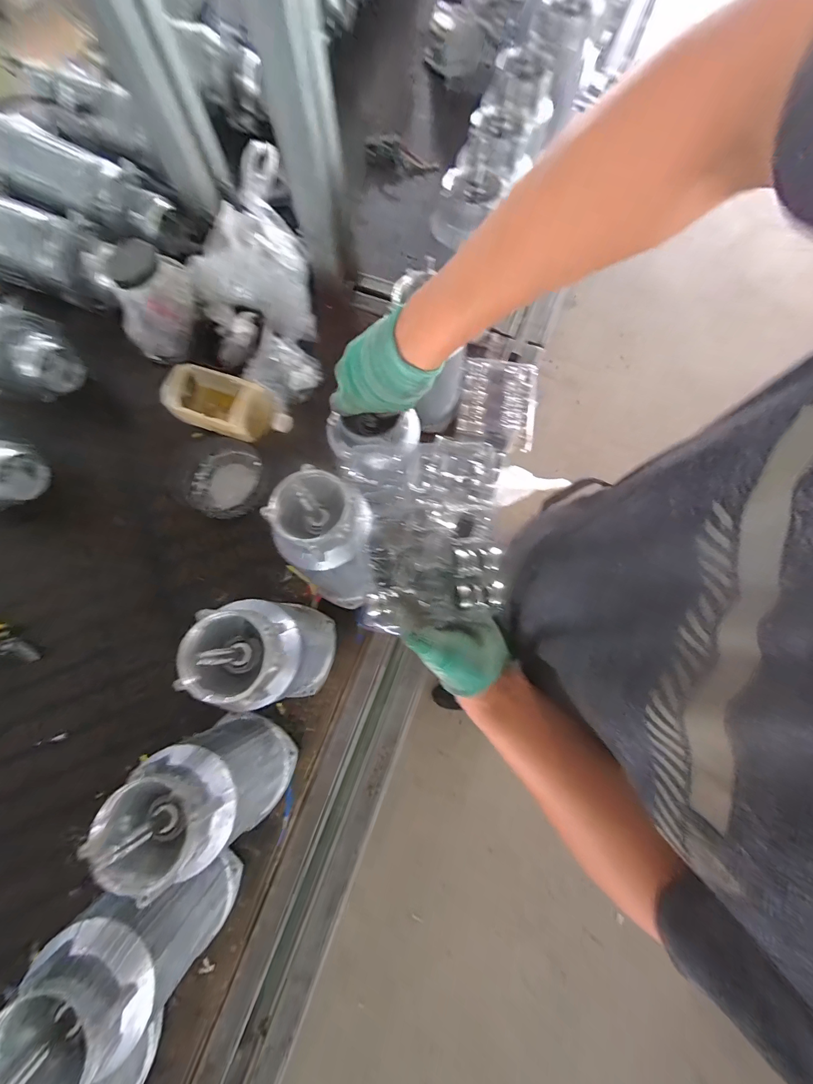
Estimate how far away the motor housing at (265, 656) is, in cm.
47.6
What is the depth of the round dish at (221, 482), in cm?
65.4
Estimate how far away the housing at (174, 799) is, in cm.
43.0
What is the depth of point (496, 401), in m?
0.661
